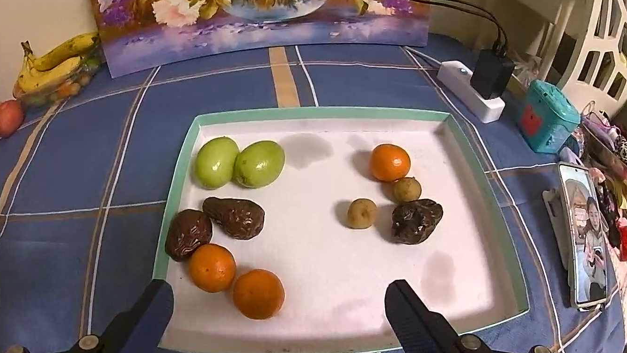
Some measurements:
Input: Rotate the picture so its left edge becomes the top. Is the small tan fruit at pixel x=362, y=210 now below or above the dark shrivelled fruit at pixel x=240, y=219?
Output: below
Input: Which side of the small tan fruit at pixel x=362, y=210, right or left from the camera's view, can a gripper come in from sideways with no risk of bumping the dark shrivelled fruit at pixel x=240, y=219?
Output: right
